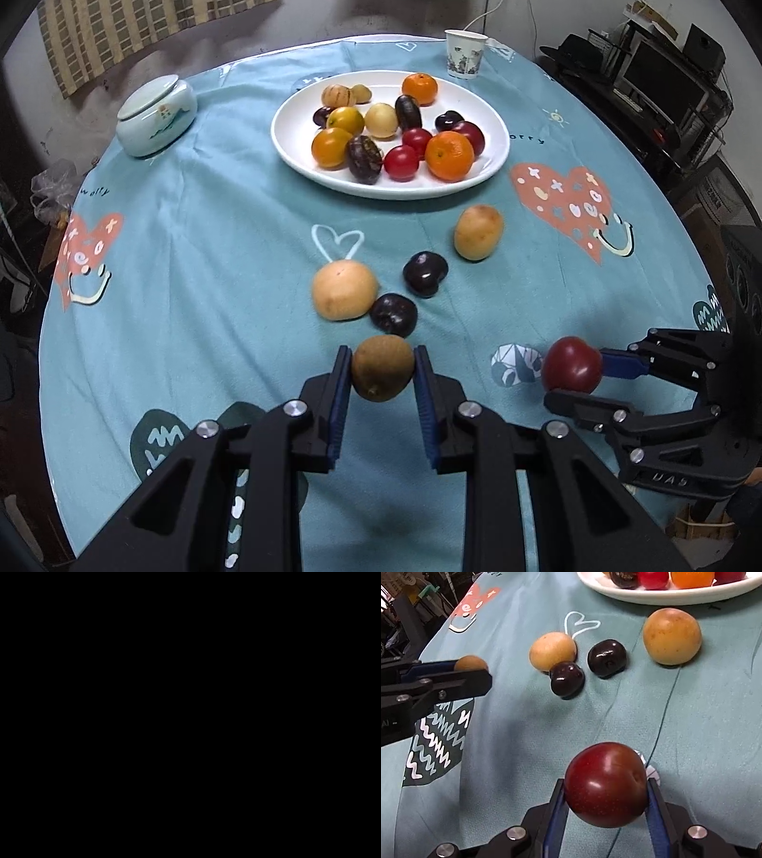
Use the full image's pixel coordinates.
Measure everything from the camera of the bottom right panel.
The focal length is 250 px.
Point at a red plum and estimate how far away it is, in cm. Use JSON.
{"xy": [605, 783], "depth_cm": 9.8}
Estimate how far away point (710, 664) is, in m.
0.178
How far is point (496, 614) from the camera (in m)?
0.345
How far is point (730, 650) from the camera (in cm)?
17.7
